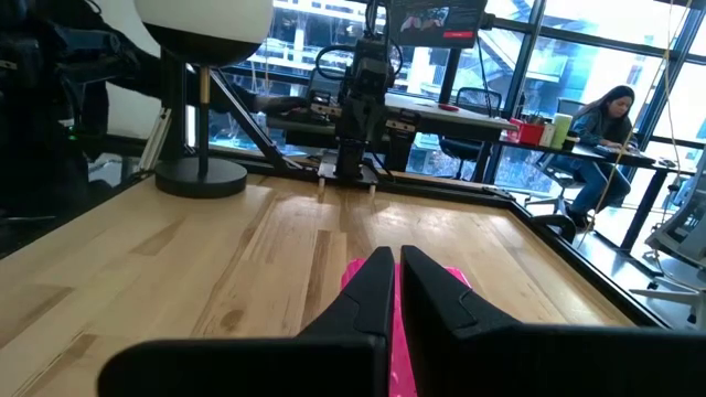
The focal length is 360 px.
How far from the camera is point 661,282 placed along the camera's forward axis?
2.417m

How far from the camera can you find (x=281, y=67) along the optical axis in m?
3.360

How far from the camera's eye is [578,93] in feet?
11.366

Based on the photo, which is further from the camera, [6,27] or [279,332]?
[6,27]

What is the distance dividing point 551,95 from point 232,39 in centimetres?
372.9

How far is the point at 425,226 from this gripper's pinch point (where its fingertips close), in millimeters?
533

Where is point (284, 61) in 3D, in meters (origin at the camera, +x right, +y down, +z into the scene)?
(-0.702, -1.320, 3.343)

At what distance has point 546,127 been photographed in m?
2.158

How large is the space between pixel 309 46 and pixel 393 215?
3.066m

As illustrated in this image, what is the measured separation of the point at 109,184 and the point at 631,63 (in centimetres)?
426.2

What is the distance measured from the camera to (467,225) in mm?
668

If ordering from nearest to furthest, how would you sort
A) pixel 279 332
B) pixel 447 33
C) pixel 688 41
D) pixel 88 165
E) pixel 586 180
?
pixel 279 332, pixel 88 165, pixel 447 33, pixel 586 180, pixel 688 41

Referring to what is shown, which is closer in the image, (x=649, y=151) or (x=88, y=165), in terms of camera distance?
(x=88, y=165)

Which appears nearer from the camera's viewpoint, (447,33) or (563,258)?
(563,258)

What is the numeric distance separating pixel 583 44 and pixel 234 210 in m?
3.911

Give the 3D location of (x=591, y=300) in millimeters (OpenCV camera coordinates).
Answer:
(318, 135, 483)

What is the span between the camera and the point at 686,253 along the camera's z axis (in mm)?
1931

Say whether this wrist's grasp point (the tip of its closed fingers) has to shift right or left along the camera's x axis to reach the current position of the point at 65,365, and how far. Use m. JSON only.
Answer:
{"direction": "left", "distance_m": 0.234}

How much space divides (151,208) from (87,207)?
0.080 metres

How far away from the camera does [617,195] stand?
2.713 metres

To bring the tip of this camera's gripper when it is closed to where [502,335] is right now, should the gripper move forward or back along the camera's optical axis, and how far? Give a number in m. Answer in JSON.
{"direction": "back", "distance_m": 0.065}

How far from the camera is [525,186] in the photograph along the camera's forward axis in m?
3.305

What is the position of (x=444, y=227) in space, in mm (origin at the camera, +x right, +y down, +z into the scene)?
(152, 47, 639)

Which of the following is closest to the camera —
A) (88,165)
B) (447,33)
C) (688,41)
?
(88,165)

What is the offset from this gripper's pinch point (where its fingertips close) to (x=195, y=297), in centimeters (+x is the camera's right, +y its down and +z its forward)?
(-17.7, 7.9, 25.4)

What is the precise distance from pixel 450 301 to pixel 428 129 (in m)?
0.987

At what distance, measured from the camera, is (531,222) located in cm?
70.1
